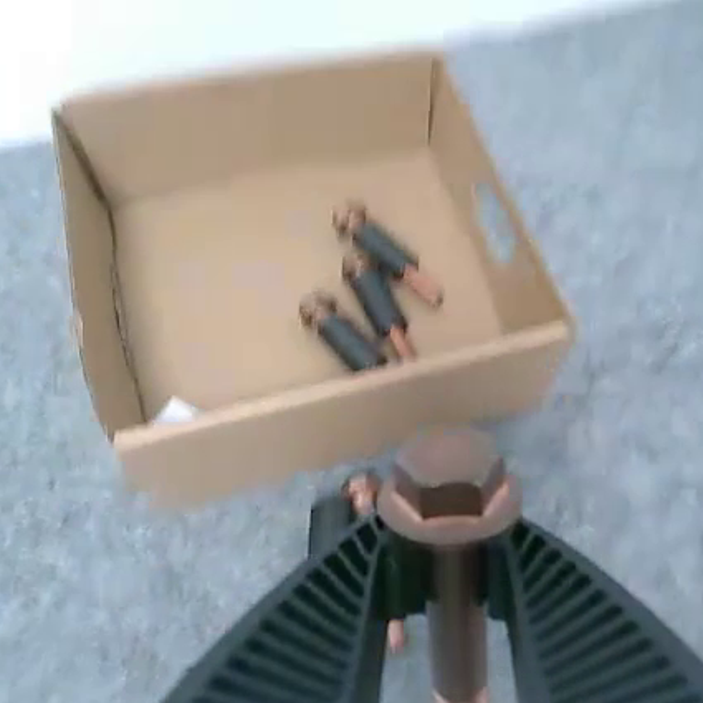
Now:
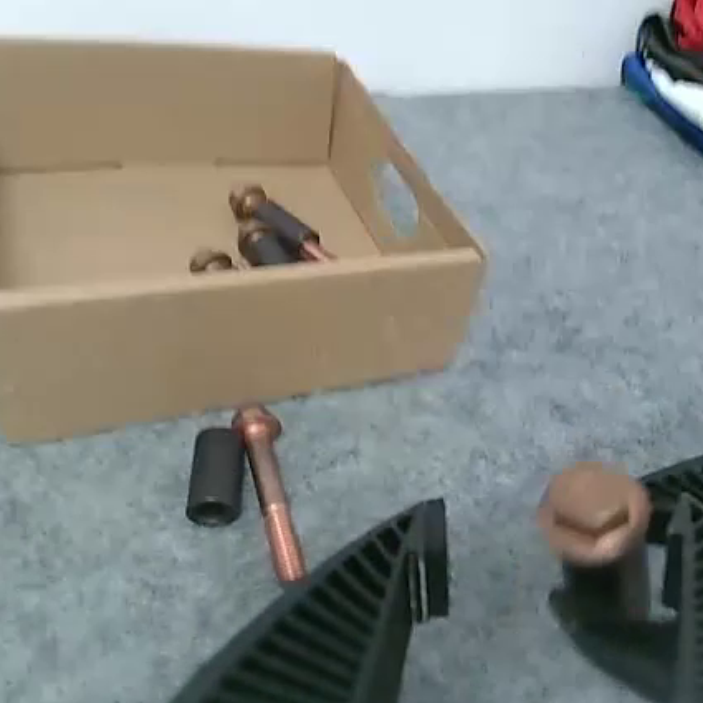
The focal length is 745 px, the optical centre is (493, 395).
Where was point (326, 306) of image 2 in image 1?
[420, 393]
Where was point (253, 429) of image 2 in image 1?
[360, 499]
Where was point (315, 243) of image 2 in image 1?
[414, 269]
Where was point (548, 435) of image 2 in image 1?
[632, 478]
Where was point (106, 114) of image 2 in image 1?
[212, 140]
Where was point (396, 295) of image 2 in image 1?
[486, 374]
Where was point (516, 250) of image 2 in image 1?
[619, 245]
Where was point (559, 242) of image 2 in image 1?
[666, 228]
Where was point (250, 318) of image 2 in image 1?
[352, 412]
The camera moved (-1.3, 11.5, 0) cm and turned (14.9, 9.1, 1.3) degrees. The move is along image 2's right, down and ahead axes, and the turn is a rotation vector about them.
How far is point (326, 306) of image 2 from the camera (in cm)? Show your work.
Same point in image 1: (420, 393)
Lens distortion: small
With the camera's turn undone = (420, 393) rotated by (-14.9, -9.1, -1.3) degrees = (294, 598)
Disparity in y = 598 − 306 = 292 px
Pixels from centre = 598 − 395 = 203 px
Depth = (focal length × move down − pixels from centre × move ahead) ÷ disparity = (745 × 11.5 − 203 × 0) ÷ 292 = (8567.5 − 0) ÷ 292 = 8567.5 ÷ 292 = 29.3 cm
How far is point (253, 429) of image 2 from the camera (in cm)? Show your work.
Same point in image 1: (360, 499)
Lens distortion: small
With the camera's turn undone = (360, 499) rotated by (-14.9, -9.1, -1.3) degrees = (222, 724)
Disparity in y = 724 − 429 = 295 px
Pixels from centre = 724 − 395 = 329 px
Depth = (focal length × move down − pixels from centre × move ahead) ÷ disparity = (745 × 11.5 − 329 × 0) ÷ 295 = (8567.5 − 0) ÷ 295 = 8567.5 ÷ 295 = 29.0 cm
